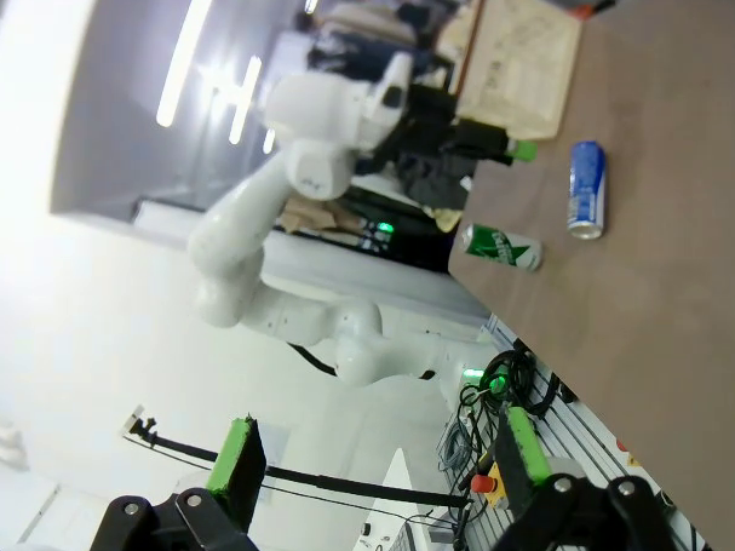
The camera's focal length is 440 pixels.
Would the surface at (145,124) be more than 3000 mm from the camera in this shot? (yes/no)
No
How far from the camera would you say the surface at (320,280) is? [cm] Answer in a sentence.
The distance from the camera to the surface at (320,280) is 173.2 cm.
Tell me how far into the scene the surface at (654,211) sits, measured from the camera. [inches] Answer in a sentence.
In camera coordinates, the surface at (654,211) has a depth of 17.6 in.
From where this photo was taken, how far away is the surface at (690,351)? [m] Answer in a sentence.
The surface at (690,351) sits 0.351 m from the camera.
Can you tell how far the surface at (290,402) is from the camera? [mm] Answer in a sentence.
The surface at (290,402) lies at roughly 1692 mm from the camera.
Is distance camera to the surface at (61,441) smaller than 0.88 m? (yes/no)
No
